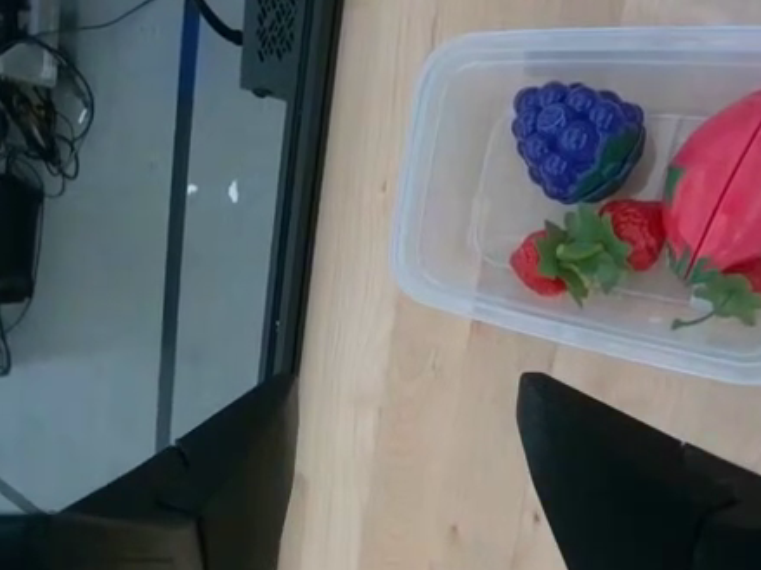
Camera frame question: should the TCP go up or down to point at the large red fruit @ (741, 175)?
Up.

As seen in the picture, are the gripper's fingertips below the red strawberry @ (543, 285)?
Yes.

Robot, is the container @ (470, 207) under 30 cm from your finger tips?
Yes.

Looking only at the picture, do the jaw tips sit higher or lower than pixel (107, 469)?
Higher.

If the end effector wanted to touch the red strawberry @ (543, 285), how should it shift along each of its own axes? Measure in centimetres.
Right: 7.2 cm, down: 2.3 cm, forward: 14.8 cm.

